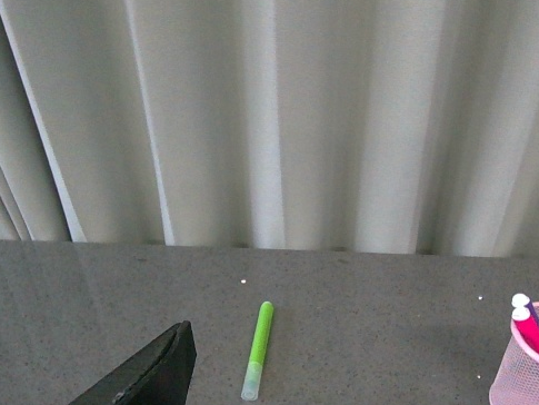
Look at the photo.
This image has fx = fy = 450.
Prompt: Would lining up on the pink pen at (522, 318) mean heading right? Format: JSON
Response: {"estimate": true}

